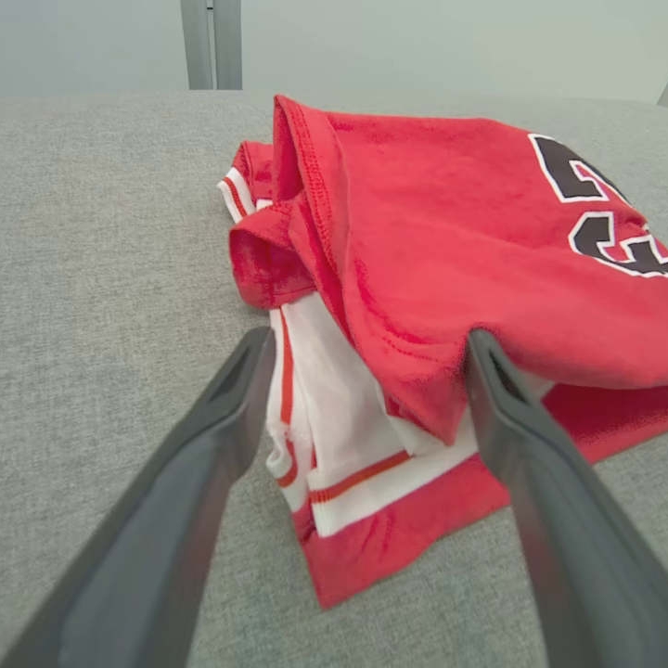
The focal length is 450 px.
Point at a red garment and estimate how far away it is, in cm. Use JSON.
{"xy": [455, 230], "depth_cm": 17.8}
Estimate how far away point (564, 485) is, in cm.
6.6
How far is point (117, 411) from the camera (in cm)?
14.8
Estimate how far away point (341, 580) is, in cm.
12.3
